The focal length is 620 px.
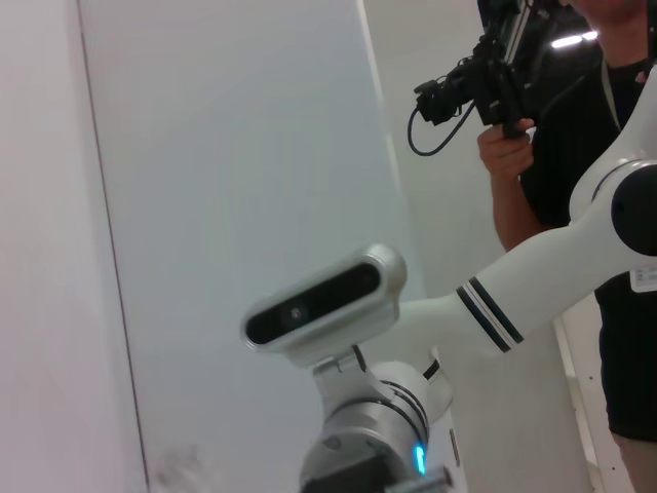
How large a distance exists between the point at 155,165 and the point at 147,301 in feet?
0.606

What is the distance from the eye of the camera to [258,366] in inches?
31.03

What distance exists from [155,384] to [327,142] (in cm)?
38.4

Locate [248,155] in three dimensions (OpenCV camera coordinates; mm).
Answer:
(-96, -124, 824)

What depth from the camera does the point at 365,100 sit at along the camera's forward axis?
0.792 meters

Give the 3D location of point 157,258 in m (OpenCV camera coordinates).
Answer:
(-0.219, 0.012, 0.837)

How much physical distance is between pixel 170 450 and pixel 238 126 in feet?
1.398

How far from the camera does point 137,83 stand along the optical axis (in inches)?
34.68

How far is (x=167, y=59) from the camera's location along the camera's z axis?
0.874 metres

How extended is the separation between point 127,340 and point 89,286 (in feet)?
0.328

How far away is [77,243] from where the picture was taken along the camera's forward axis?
2.525 ft

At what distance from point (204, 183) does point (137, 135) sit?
12.6 cm

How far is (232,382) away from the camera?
79.3cm

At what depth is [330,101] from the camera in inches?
31.66

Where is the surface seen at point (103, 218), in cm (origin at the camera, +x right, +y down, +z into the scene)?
(-29.6, -4.2, 85.3)

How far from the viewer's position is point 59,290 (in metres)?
0.703

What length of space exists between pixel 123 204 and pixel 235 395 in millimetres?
303

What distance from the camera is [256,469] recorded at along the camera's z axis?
30.37 inches
